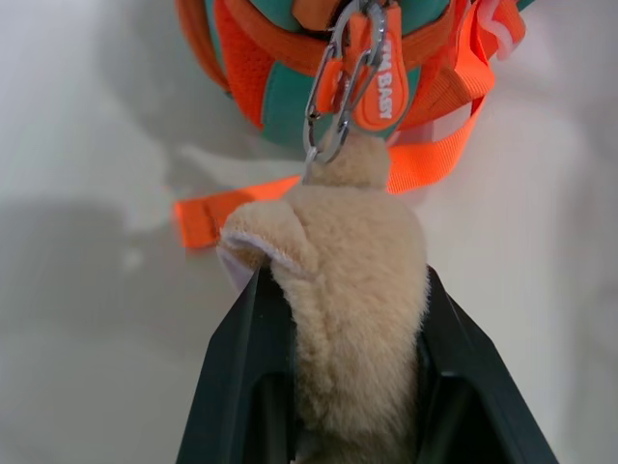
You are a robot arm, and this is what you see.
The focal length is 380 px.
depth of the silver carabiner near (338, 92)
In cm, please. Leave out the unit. 8.4
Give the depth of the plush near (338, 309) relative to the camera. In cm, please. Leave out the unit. 6.2
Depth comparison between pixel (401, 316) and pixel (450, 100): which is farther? pixel (450, 100)
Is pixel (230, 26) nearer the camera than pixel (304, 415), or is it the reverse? pixel (304, 415)
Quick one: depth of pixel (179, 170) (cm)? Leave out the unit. 16.1
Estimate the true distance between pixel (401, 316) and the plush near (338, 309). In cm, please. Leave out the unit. 1.0
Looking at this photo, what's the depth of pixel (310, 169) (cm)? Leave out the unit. 8.9
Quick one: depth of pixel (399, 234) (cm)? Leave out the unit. 7.1
